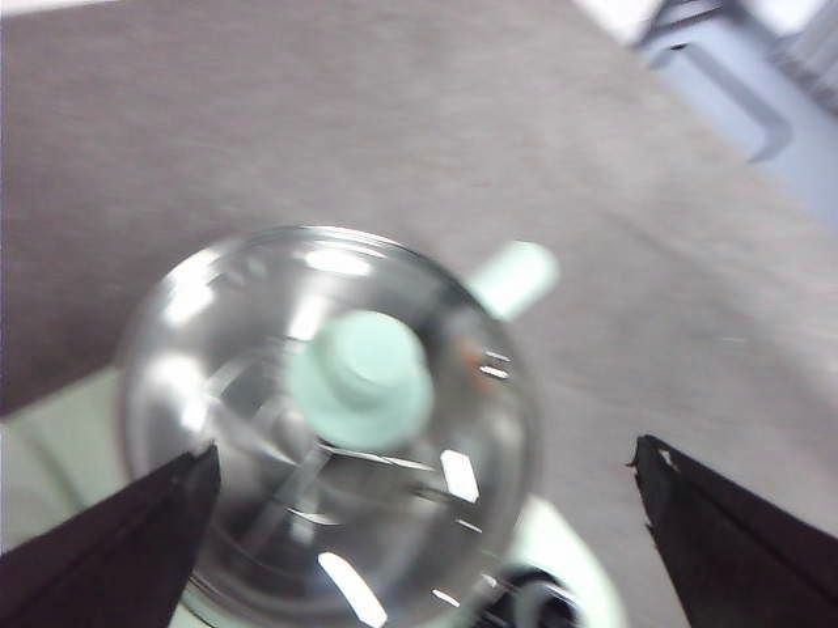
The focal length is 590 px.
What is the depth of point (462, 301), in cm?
26.2
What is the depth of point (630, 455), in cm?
42.7
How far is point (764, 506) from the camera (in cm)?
9.1
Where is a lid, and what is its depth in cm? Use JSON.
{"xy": [292, 313], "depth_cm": 24.4}
